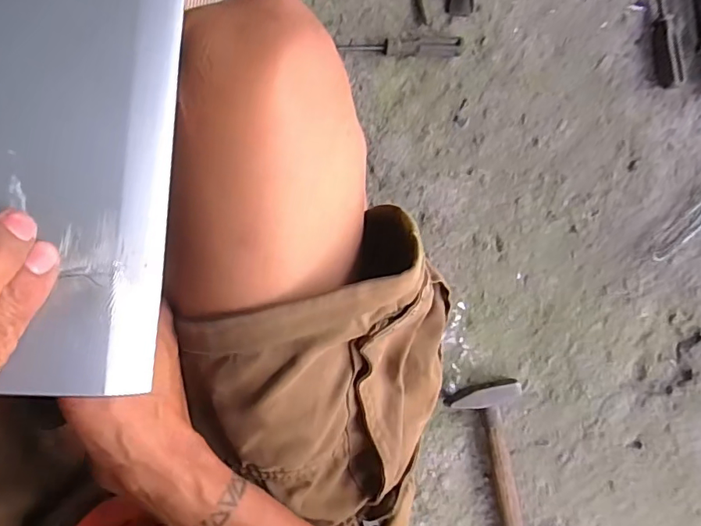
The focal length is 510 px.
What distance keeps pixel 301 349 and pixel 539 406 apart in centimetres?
51.9

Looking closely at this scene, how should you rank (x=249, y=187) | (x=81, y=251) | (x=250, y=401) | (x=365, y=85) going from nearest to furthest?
(x=81, y=251), (x=249, y=187), (x=250, y=401), (x=365, y=85)

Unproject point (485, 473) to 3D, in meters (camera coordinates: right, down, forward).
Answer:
(0.164, 0.263, 0.658)

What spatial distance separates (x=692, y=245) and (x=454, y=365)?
327 mm

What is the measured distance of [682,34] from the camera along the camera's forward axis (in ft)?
2.272

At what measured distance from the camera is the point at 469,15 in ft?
2.155

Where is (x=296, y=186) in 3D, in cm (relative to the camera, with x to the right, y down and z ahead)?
(-2.6, -3.5, 23.5)

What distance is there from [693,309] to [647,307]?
2.23 inches

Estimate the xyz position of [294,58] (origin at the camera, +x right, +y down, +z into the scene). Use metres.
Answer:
(-0.026, -0.090, 0.230)

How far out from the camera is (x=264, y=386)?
0.827 feet

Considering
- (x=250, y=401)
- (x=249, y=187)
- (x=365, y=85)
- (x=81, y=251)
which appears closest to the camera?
(x=81, y=251)

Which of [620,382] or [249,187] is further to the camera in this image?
[620,382]

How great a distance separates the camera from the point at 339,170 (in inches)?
9.93

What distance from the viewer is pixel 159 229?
0.208m

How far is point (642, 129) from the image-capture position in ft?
2.261

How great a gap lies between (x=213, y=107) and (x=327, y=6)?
484mm

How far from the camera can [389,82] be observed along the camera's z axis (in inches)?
25.43

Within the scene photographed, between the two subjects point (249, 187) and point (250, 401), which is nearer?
point (249, 187)

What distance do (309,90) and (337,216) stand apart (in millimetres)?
60

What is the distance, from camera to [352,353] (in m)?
0.270

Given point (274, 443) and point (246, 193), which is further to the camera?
point (274, 443)

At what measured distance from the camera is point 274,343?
0.245 meters

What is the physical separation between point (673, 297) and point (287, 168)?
63.9cm
